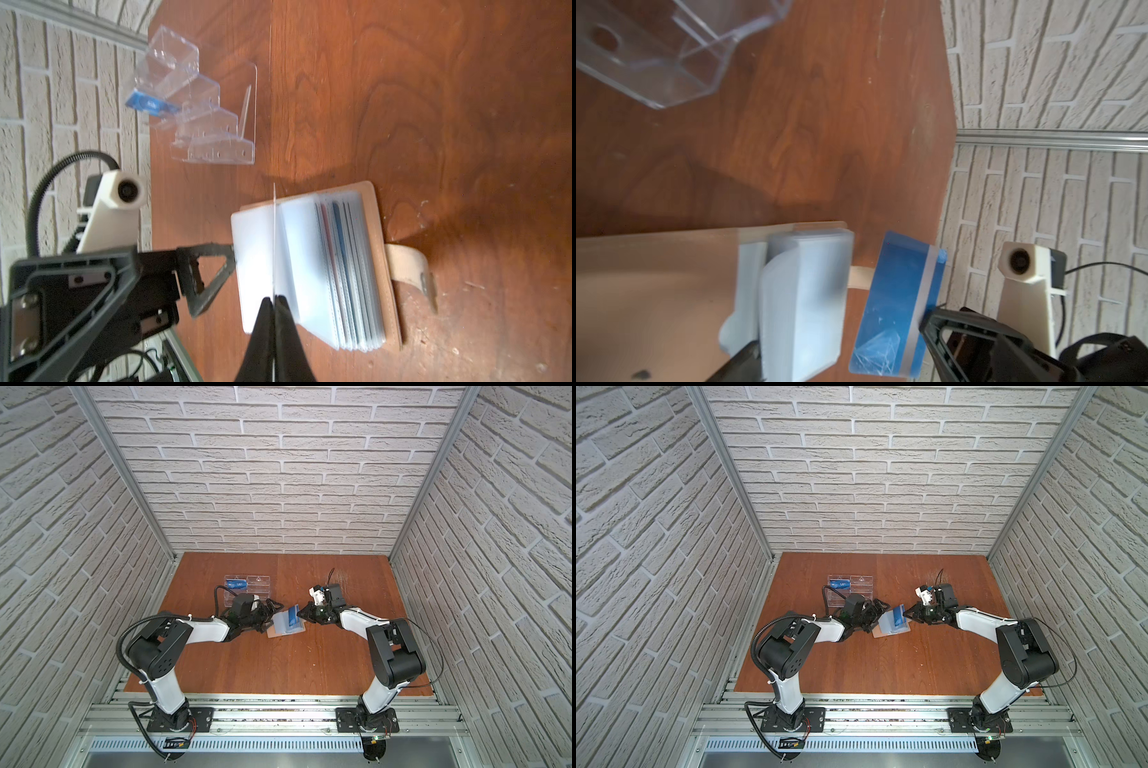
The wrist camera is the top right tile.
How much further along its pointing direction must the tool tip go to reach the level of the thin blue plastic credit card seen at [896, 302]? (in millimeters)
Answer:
Approximately 61mm
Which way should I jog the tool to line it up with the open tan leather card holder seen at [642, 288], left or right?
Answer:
Left
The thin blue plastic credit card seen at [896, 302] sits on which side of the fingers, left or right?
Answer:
Right
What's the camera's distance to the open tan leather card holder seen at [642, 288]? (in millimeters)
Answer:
Approximately 92mm
